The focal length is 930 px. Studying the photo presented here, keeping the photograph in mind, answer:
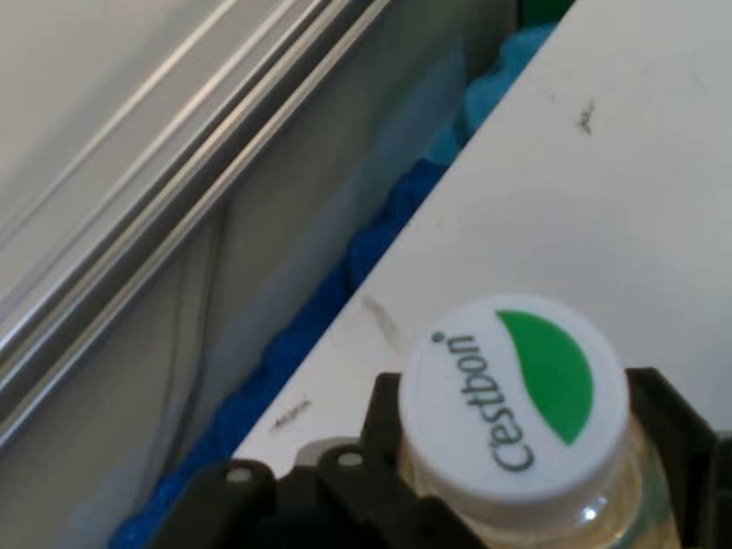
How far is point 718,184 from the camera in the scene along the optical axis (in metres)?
0.389

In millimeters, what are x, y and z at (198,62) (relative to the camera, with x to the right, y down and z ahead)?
(-92, -117, 505)

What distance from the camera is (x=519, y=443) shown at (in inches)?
5.82

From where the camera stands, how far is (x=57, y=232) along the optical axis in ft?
1.490

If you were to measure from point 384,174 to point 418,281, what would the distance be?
487 mm

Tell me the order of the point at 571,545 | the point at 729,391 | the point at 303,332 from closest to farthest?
the point at 571,545
the point at 729,391
the point at 303,332

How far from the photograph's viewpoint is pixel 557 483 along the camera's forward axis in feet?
0.466

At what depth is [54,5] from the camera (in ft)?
1.474

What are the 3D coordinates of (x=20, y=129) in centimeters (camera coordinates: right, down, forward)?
(-17.3, -7.3, 46.4)

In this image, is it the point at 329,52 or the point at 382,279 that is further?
the point at 329,52

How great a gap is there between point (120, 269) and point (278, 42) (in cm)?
15.2

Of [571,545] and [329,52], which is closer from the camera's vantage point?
[571,545]

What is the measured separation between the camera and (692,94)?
0.414m

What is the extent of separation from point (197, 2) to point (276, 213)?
23.3 centimetres

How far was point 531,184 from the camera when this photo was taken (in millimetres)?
405

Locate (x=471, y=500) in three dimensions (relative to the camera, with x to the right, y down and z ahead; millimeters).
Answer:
(16, 35, 145)

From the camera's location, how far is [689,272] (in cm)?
37.1

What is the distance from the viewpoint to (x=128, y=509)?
0.754m

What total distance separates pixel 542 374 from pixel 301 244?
0.649 m

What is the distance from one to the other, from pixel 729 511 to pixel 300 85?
44.6 cm

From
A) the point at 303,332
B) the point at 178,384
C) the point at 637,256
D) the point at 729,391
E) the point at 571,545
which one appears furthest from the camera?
the point at 178,384

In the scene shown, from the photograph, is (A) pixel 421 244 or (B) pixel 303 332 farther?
(B) pixel 303 332
